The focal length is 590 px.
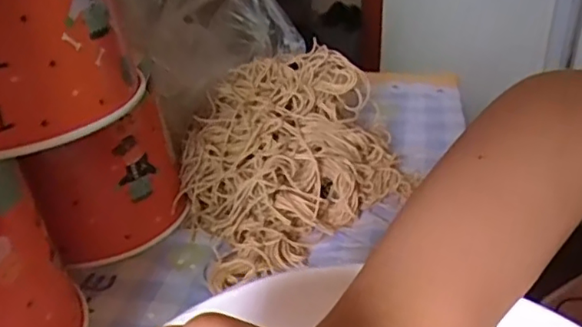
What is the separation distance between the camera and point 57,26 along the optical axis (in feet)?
1.027

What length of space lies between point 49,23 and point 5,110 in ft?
0.167

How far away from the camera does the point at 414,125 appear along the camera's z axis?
2.084ft

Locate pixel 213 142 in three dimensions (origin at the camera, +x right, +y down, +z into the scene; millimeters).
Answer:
(-65, -18, 491)

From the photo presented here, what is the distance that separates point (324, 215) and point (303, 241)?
0.089 ft

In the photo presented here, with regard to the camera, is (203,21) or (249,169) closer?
(249,169)

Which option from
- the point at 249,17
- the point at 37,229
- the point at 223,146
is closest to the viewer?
the point at 37,229

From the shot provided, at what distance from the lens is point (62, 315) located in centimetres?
36.3

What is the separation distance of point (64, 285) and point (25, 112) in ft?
0.393

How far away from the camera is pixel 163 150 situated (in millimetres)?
467

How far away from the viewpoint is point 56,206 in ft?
1.394

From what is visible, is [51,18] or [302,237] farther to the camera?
[302,237]

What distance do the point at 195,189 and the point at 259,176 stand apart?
0.250 ft

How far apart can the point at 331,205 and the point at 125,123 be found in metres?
0.170

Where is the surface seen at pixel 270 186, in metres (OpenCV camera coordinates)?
(-0.015, 0.017, 0.438)

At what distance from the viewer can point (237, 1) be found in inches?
25.97

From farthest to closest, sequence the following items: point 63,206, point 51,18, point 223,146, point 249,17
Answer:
point 249,17 → point 223,146 → point 63,206 → point 51,18

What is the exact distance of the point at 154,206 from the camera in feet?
1.521

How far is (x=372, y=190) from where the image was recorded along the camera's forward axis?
496mm

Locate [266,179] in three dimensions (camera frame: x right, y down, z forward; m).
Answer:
(-0.019, 0.012, 0.437)

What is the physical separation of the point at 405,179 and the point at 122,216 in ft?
0.770

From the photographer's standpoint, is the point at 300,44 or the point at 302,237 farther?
the point at 300,44

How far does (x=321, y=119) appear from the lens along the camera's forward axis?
1.586 feet
